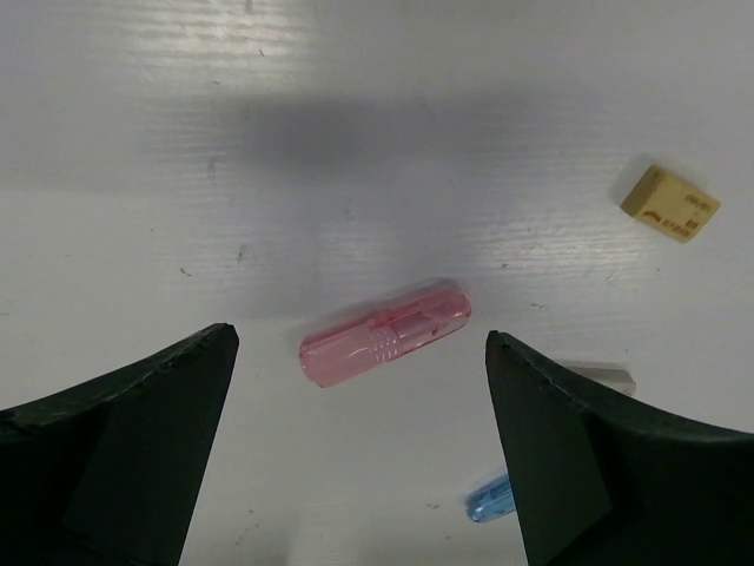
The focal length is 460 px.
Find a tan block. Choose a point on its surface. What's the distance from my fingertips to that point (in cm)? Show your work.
Where the fingertips would meet: at (358, 339), depth ≈ 14.9 cm
Tan block: at (663, 201), depth ≈ 19.2 cm
Ahead = object depth - fingertip depth = 19.2 - 14.9 = 4.3 cm
Right of the fingertips ≈ 12.6 cm
Down from the fingertips ≈ -5.3 cm
Total distance = √(ahead² + right² + down²) = √(4.3² + 12.6² + (-5.3)²) = 14.3 cm
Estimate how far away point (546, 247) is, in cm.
21.2
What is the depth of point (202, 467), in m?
0.126
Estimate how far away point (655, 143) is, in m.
0.192
